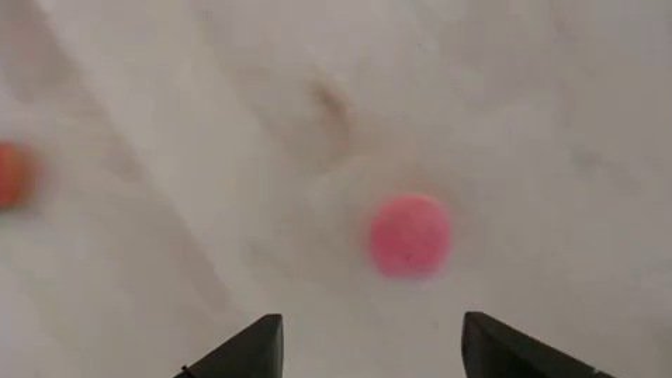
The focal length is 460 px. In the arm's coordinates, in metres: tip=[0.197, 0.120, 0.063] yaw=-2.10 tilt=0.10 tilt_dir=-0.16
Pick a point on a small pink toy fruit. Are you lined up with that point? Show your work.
Small pink toy fruit: pixel (412, 221)
Going straight down, the gripper lands at: (361, 251)
Offset right in the image ≈ 0.020 m
Offset up in the image ≈ 0.012 m
Image right, in the arm's axes = (cos(yaw), sin(yaw)) = (cos(-2.10), sin(-2.10)) = (-0.505, -0.863)
Image up, in the arm's axes = (-sin(yaw), cos(yaw)) = (0.863, -0.505)
Move = offset right · image right + offset up · image up = 0.020 · (-0.505, -0.863) + 0.012 · (0.863, -0.505) = (0.000, -0.023) m
Target = tip + move = (0.197, 0.120) + (0.000, -0.023) = (0.197, 0.097) m
Distance to move = √(0.000² + (-0.023)²) = 0.023 m
Lined up (within 0.02 m)? 0.023 ≥ 0.02, so no
